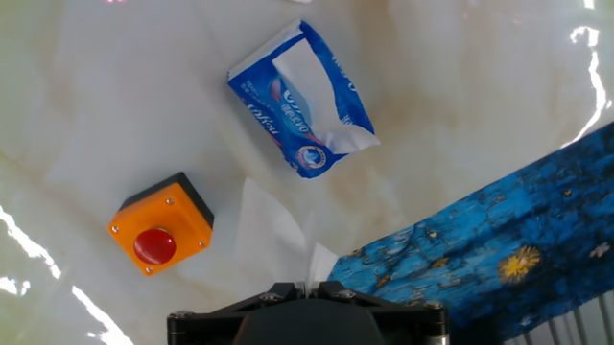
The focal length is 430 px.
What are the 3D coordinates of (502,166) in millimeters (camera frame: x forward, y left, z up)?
(533, -235, 15)

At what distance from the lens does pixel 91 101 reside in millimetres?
450

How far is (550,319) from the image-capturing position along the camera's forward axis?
644mm

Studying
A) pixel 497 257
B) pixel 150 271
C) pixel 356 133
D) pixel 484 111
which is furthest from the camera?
pixel 497 257

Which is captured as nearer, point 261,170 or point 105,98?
point 105,98

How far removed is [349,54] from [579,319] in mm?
536

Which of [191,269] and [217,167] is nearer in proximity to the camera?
[217,167]

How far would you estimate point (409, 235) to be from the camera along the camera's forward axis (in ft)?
1.838

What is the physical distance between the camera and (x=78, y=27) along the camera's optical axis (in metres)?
0.420

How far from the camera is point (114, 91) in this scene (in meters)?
0.448

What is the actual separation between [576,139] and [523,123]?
0.076 metres

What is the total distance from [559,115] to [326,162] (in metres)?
0.290

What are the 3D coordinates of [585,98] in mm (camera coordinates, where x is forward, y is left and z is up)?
(509, -322, 94)

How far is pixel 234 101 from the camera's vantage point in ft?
1.528

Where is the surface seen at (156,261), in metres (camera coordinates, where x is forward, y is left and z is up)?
(0.439, 0.156, -0.084)

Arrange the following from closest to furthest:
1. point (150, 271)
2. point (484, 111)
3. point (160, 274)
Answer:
1. point (150, 271)
2. point (484, 111)
3. point (160, 274)

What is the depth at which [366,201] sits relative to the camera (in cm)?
53.4

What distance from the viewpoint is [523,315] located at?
0.637 metres

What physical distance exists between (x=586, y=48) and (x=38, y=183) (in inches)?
24.71

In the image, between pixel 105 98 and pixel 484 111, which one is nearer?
pixel 105 98

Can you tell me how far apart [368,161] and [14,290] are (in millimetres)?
463

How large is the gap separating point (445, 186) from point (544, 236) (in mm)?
167

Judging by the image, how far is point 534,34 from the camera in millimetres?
472
